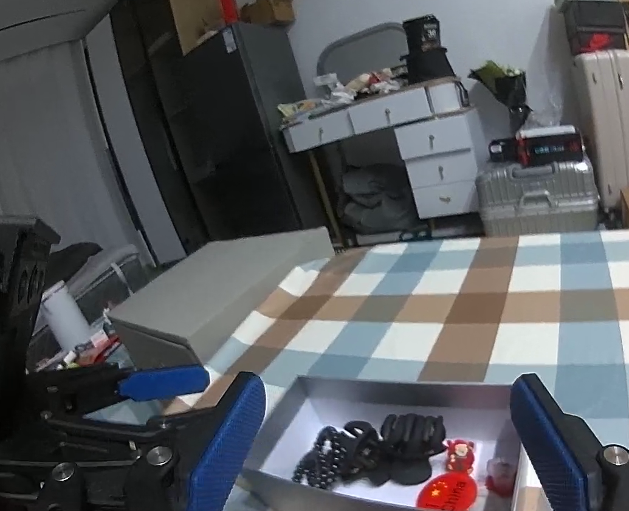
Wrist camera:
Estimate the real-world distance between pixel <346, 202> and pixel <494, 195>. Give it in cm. ~97 cm
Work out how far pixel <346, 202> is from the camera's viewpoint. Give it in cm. It's roughly 212 cm from the lens.
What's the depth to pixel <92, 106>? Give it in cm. The depth is 281 cm.
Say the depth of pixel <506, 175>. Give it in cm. Close to 124 cm.
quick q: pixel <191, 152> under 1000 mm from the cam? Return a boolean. False
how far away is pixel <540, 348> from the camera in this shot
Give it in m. Roughly 0.29 m from the viewpoint.
